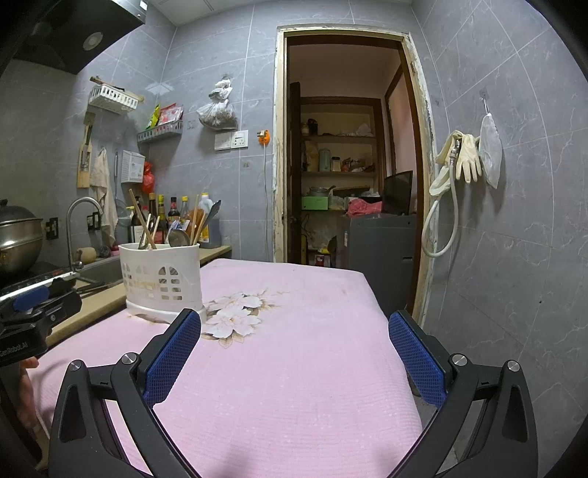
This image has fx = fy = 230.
Q1. Please determine whether the spot at pixel (312, 403) is closer to the camera than the spot at pixel (153, 311). (yes/no)
A1. Yes.

Q2. is the spot at pixel (241, 414) more distant from the lens than the spot at pixel (125, 135)
(yes/no)
A2. No.

Q3. Out of the spot at pixel (362, 59) and the spot at pixel (308, 109), which one is the farther away?
A3. The spot at pixel (308, 109) lies farther out.

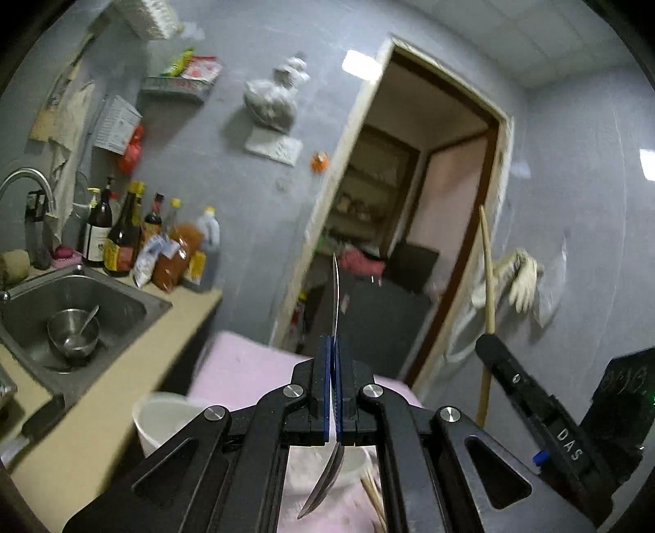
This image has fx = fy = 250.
Q4. Please determine whether the spot at pixel (446, 92) is closer to the camera than the spot at pixel (138, 269). (yes/no)
A4. No.

Q5. is the spot at pixel (443, 157) more distant from the lens than the spot at pixel (493, 424)
(yes/no)
A5. Yes.

Q6. Out of the spot at pixel (457, 166) and the spot at pixel (272, 98), which one is the farther away?
A6. The spot at pixel (457, 166) lies farther out.

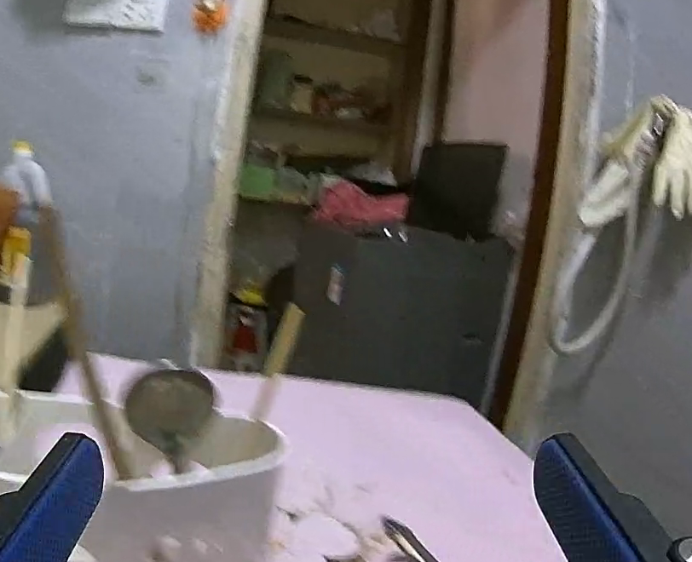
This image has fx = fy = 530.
Q7. Please determine whether the spot at pixel (103, 25) is closer to the camera than the spot at pixel (245, 276). (yes/no)
A7. Yes.

Q8. is the spot at pixel (528, 260) more distant from the lens than the spot at pixel (323, 343)
(yes/no)
A8. No.

Q9. Out of the spot at pixel (633, 25) and the spot at pixel (0, 260), which one is the farther away?
A9. The spot at pixel (633, 25) lies farther out.

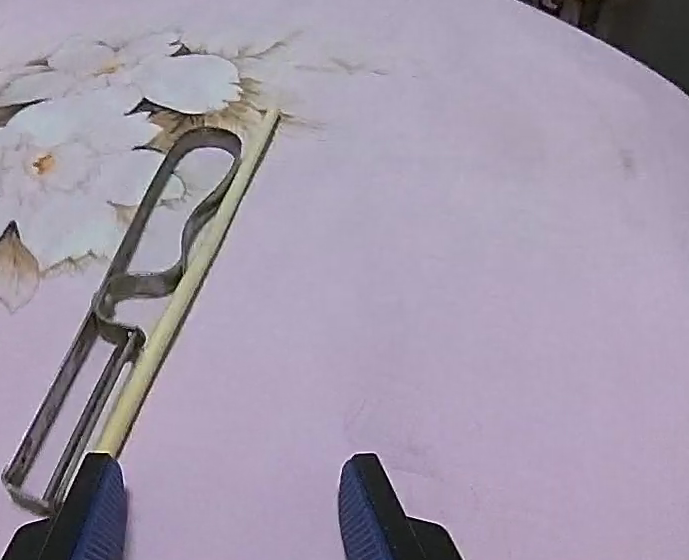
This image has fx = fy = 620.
Q10. Please determine whether the spot at pixel (634, 557) is closer to the camera than the spot at pixel (31, 541). (yes/no)
A10. No.

Q11. is the spot at pixel (590, 124) more distant from the lens than the spot at pixel (317, 556)
(yes/no)
A11. Yes.

Q12. Out of the spot at pixel (381, 343) and the spot at pixel (355, 557), which one is the farther away?
A12. The spot at pixel (381, 343) lies farther out.

